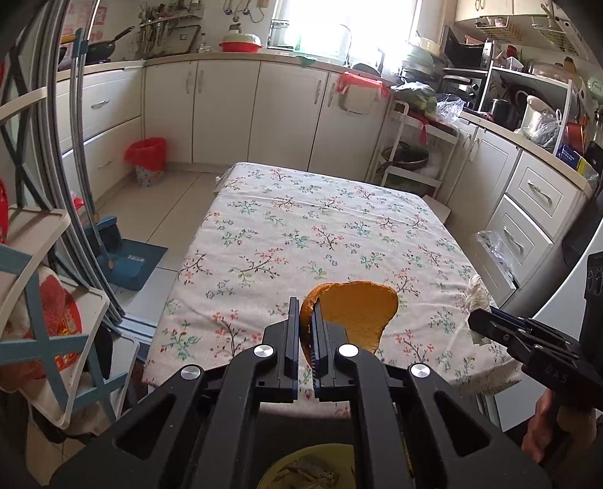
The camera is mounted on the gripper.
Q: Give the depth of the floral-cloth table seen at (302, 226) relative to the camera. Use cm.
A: 37.6 cm
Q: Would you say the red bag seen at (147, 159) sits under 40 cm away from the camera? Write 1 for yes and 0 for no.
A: 0
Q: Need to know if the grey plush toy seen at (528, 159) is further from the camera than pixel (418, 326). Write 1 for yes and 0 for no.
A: Not in view
